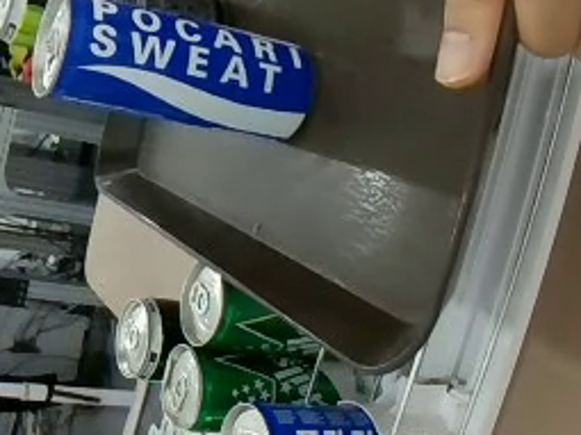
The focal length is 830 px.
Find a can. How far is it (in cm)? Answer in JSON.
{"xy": [110, 53], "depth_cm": 37.1}
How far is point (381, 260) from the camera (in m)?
0.366
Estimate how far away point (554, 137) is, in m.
0.423
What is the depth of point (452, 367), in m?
0.471
